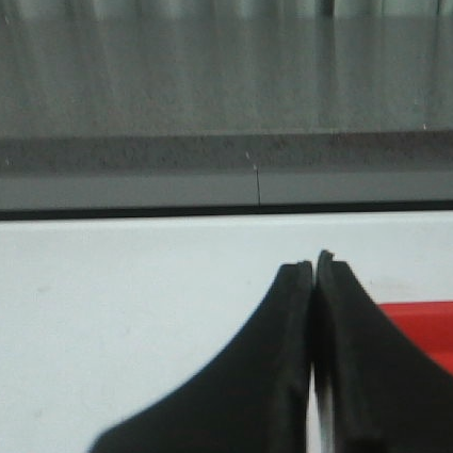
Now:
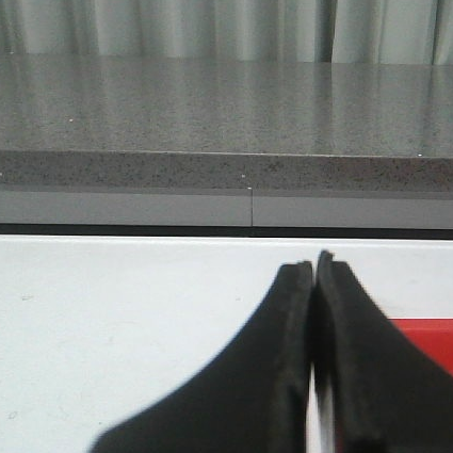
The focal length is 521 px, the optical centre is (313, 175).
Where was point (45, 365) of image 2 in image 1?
[66, 357]
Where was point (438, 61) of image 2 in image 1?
[444, 10]
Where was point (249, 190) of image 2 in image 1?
[255, 169]
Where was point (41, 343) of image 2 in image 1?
[61, 335]
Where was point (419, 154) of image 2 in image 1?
[424, 125]
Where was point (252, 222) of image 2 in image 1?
[258, 200]
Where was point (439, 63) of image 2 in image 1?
[445, 12]
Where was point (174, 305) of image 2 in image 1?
[187, 290]
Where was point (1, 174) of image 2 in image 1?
[7, 162]
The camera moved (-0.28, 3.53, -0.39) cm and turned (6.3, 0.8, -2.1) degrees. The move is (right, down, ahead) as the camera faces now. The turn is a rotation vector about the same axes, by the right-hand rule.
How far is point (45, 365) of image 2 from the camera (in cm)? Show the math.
Match in image 1: (66, 357)
Lens distortion: small
Without the rotation = (66, 357) rotated by (-6.3, -0.8, 2.1) degrees = (38, 416)
Shift in y = 416 − 365 = 51 px
Pixels from centre = 416 − 175 = 241 px
Depth = (focal length × move down − pixels from centre × move ahead) / shift = (521 × 3.53 − 241 × (-0.39)) / 51 = (1839.13 − (-93.99)) / 51 = 1933.12 / 51 = 37.9 cm
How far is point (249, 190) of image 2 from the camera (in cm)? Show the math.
Match in image 1: (255, 169)
Lens distortion: small
Without the rotation = (255, 169) rotated by (-6.3, -0.8, 2.1) degrees = (247, 224)
Shift in y = 224 − 190 = 34 px
Pixels from centre = 224 − 175 = 49 px
Depth = (focal length × move down − pixels from centre × move ahead) / shift = (521 × 3.53 − 49 × (-0.39)) / 34 = (1839.13 − (-19.11)) / 34 = 1858.24 / 34 = 54.7 cm
